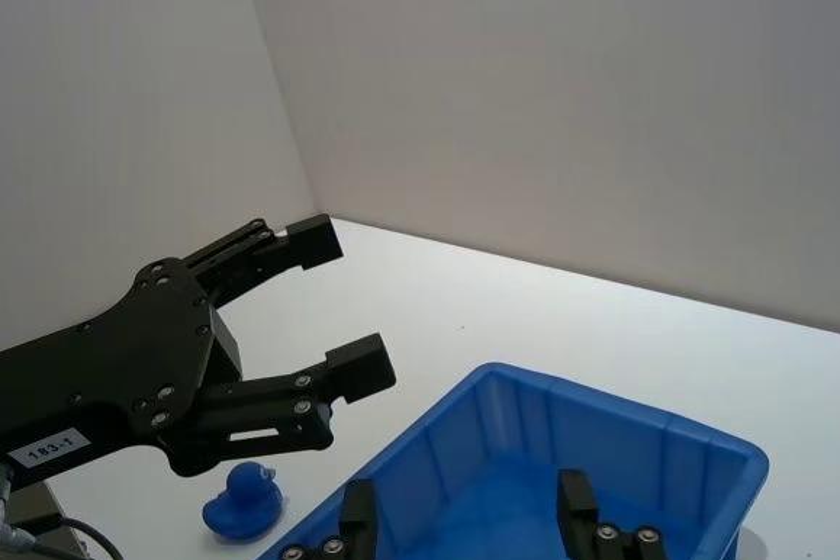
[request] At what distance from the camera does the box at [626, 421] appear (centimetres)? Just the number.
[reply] 31.8
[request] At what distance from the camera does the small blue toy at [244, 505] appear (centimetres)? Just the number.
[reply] 37.8
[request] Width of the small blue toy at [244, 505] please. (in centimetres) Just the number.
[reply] 5.4
